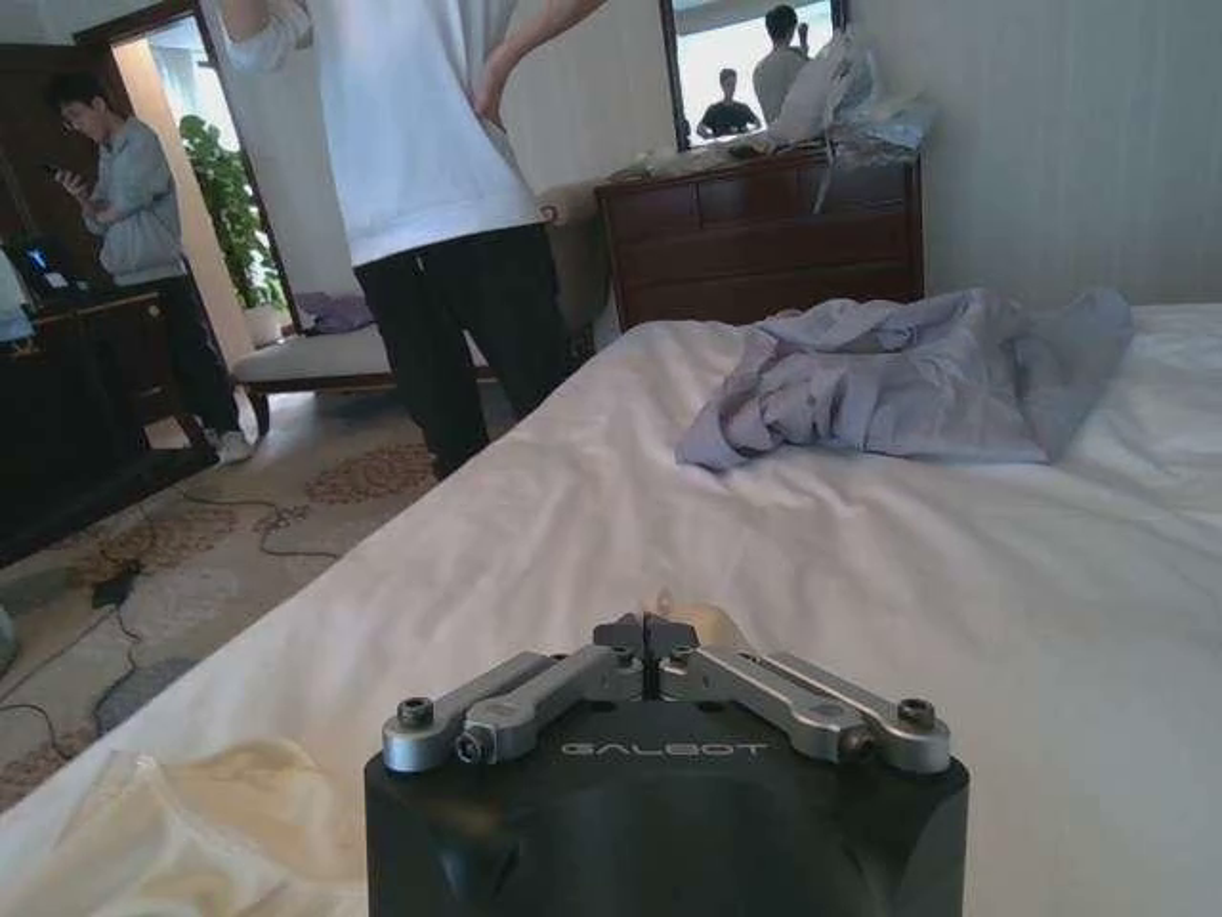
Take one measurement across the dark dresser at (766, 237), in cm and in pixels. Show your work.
Actual span ≈ 111.4 cm
Edges: (612, 259), (921, 216)
Span in the image = √((921 - 612)² + (259 - 216)²) = 312 px
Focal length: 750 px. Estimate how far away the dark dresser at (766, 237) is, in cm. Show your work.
Depth = focal length × actual span / span in the image = 750 × 111.4 / 312 = 267.8 cm
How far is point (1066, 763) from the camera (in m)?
0.39
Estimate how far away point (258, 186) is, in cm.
397.6
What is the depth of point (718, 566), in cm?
62.8
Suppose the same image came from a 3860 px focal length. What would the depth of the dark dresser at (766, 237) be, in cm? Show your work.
Depth = focal length × actual span / span in the image = 3860 × 111.4 / 312 = 1378.2 cm
